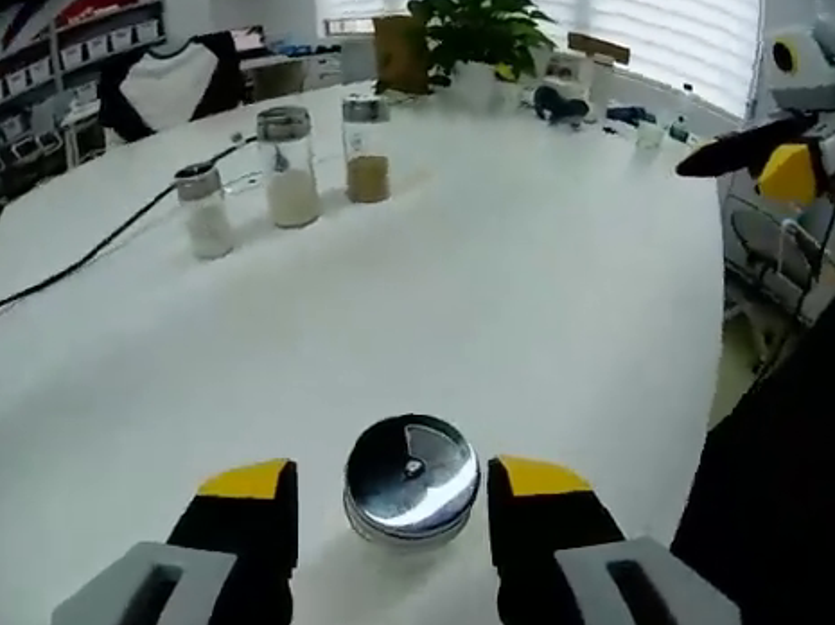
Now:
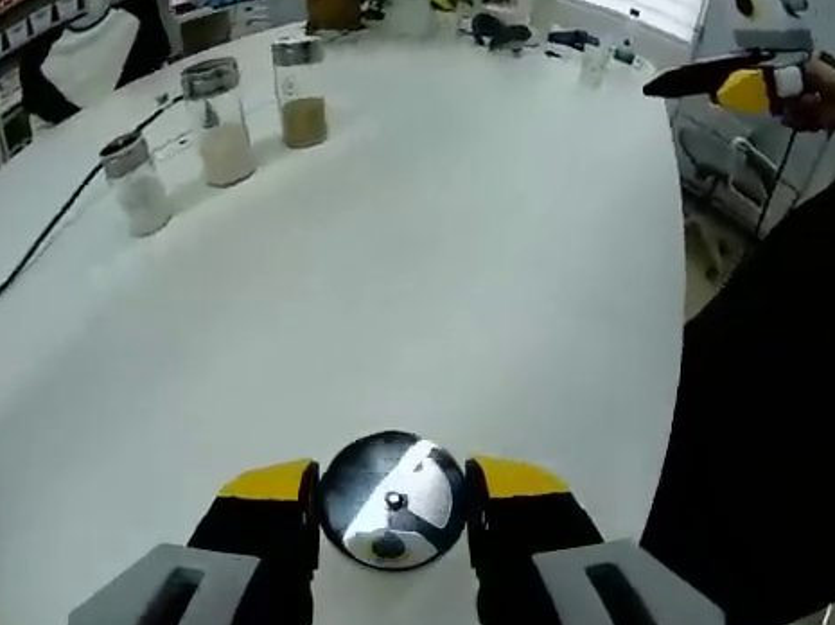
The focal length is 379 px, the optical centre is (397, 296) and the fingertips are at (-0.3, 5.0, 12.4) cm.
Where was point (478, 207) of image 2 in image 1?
[522, 272]
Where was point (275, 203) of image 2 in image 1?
[337, 249]
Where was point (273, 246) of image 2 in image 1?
[326, 288]
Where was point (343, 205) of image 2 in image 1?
[397, 259]
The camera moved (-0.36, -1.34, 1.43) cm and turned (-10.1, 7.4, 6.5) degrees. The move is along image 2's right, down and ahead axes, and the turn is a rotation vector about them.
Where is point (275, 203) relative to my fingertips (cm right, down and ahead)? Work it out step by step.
Match in image 1: (337, 249)
Lens distortion: too large to triangulate
Estimated depth ≈ 31.9 cm
Right of the camera ≈ -10.8 cm
Down from the camera ≈ -8.2 cm
From the fingertips = (right, down, depth) - fingertips = (-10.8, -8.2, 31.9) - (-0.3, 5.0, 12.4) = (-10.5, -13.2, 19.5) cm
Between the fingers? no
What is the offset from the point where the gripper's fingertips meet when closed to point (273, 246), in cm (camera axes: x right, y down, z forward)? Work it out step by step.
Match in image 1: (326, 288)
Lens distortion: too large to triangulate
Estimated depth ≈ 28.2 cm
Right of the camera ≈ -9.6 cm
Down from the camera ≈ -3.8 cm
From the fingertips = (right, down, depth) - fingertips = (-9.6, -3.8, 28.2) - (-0.3, 5.0, 12.4) = (-9.3, -8.8, 15.8) cm
Between the fingers? no
